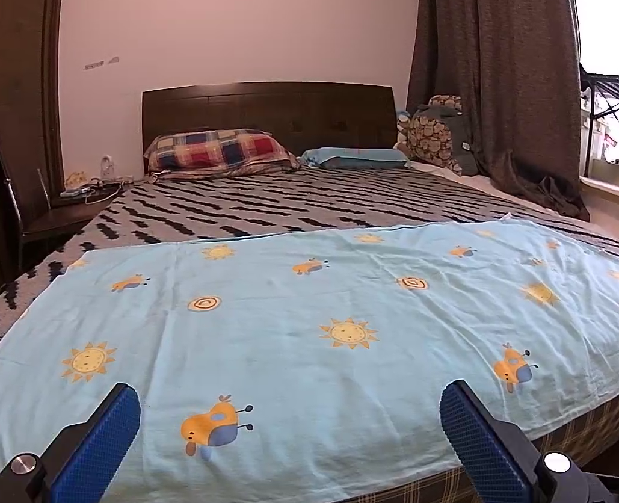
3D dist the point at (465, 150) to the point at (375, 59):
0.84 m.
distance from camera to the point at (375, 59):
2.09 m.
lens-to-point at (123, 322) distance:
0.41 m.
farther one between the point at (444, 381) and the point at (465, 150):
The point at (465, 150).
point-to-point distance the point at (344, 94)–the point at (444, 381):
2.06 m.
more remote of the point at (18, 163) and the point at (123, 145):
The point at (123, 145).
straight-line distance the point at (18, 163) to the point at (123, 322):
1.47 m.
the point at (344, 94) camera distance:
2.08 m.
